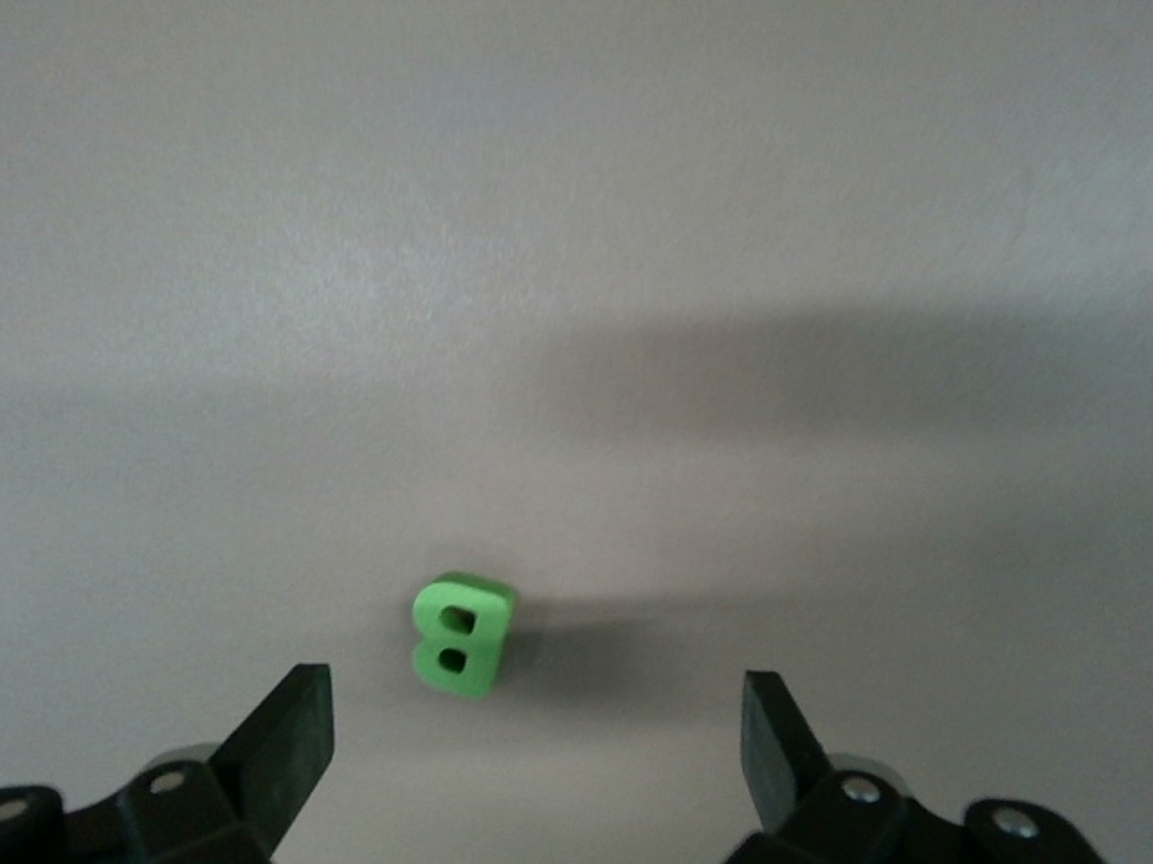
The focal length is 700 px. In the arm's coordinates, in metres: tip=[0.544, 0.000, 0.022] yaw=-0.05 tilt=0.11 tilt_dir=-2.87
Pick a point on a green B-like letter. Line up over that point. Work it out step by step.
Green B-like letter: pixel (462, 616)
Going straight down, the gripper lands at: (556, 650)
Error right in the picture ≈ -0.027 m
Error up in the picture ≈ 0.010 m
Picture right, in the arm's axes = (cos(yaw), sin(yaw)) = (cos(-0.05), sin(-0.05)) = (0.999, -0.050)
Picture up, in the arm's axes = (-sin(yaw), cos(yaw)) = (0.050, 0.999)
Move = error right × picture right + error up × picture up = -0.027 × (0.999, -0.050) + 0.010 × (0.050, 0.999) = (-0.026, 0.011) m
Goal = tip + move = (0.544, 0.000) + (-0.026, 0.011) = (0.518, 0.011) m
Distance to move = √((-0.026)² + 0.011²) = 0.028 m
Lined up before the move (within 0.02 m)? 0.028 ≥ 0.02, so no
